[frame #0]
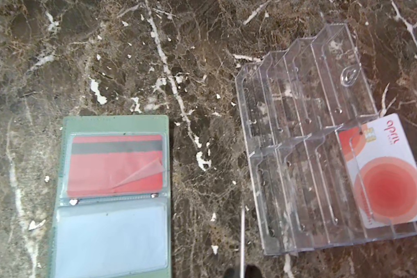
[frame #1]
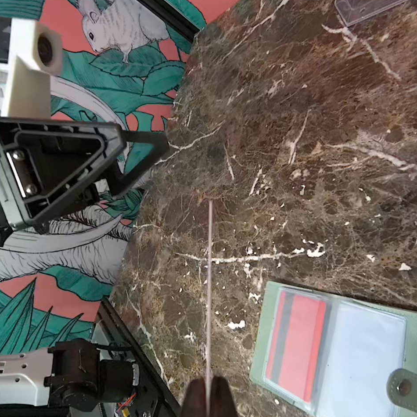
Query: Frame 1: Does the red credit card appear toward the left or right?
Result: right
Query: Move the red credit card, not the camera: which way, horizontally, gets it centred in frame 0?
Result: right
